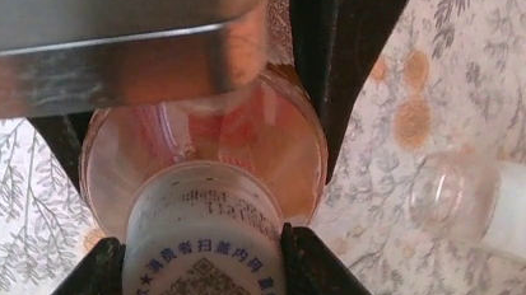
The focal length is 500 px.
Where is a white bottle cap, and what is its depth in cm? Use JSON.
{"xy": [203, 270], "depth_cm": 8.5}
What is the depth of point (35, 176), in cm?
25.0
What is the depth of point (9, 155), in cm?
24.5
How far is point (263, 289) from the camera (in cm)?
9.0
